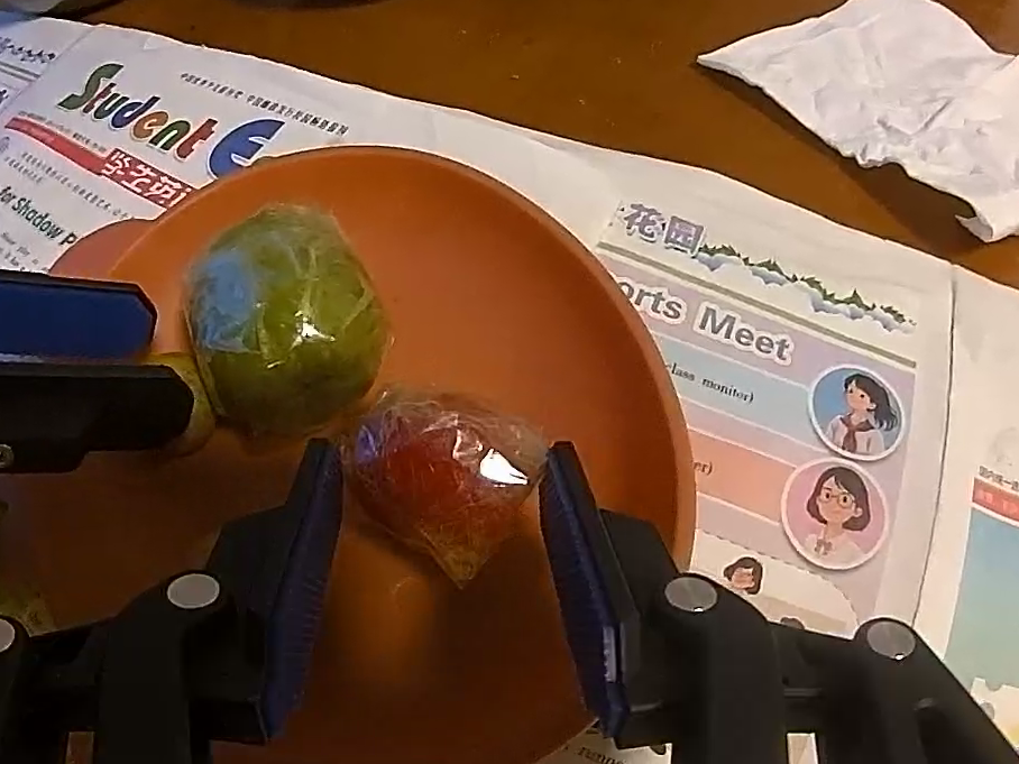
Any idea how wide the green fruit at 287,329 is?
To fit around the green fruit at 287,329, the fingers should spread 40 millimeters.
Range to the orange plate at 443,689?
The distance between the lens and the orange plate at 443,689 is 113 millimeters.
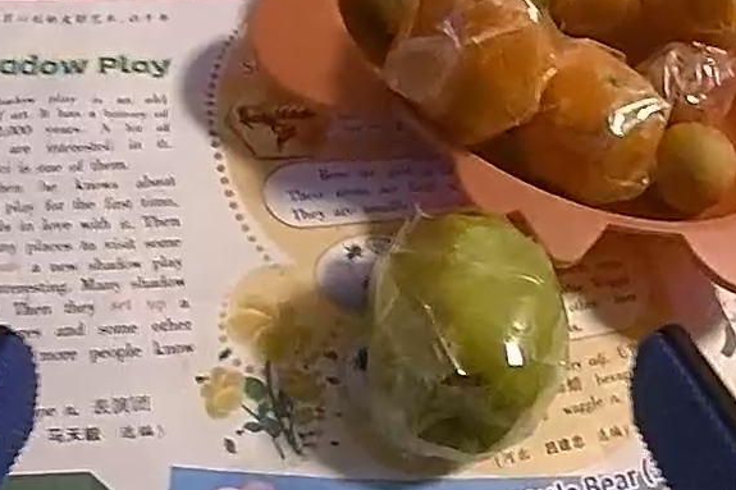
Any idea how wide the large green fruit at 469,342 is?
To fit around the large green fruit at 469,342, the fingers should spread 38 millimeters.
Range to the orange bowl at 319,47?
The distance between the lens and the orange bowl at 319,47 is 191 millimeters.
